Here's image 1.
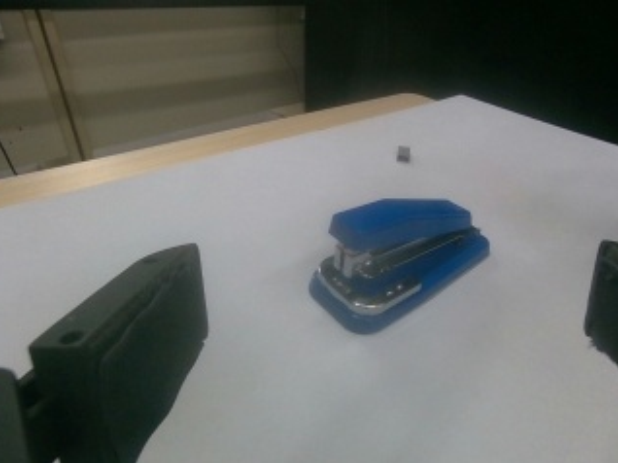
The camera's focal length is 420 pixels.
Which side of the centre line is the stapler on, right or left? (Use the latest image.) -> Right
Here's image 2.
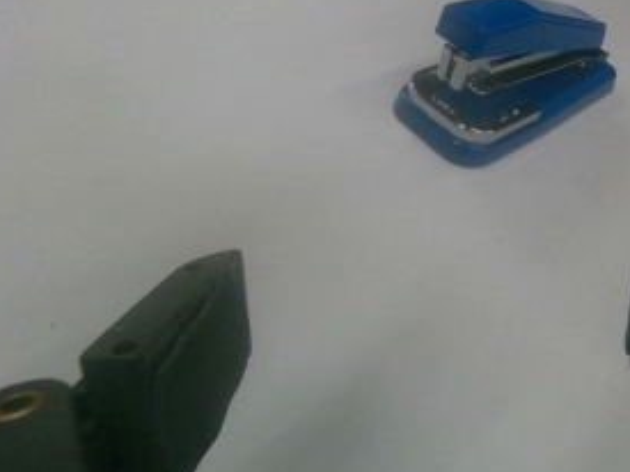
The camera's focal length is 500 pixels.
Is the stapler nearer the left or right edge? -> Right
